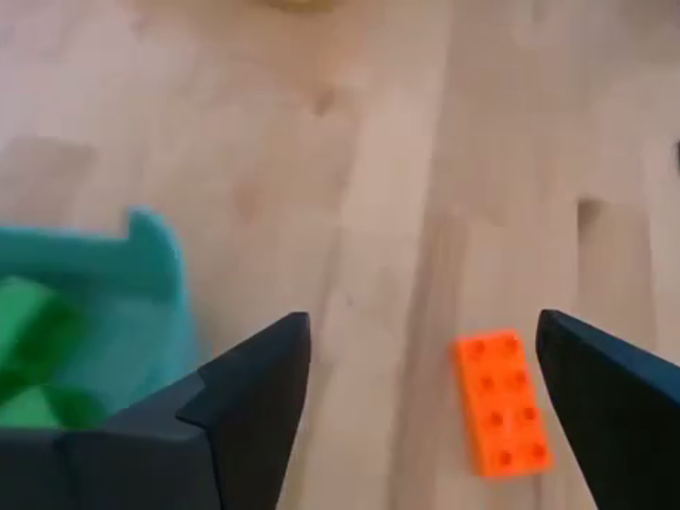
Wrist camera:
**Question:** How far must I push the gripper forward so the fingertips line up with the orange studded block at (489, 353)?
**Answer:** 10.2 cm

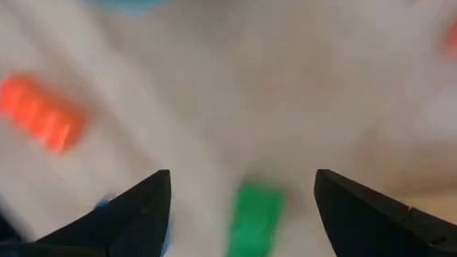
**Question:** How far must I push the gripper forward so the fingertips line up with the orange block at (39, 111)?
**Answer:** 11.5 cm

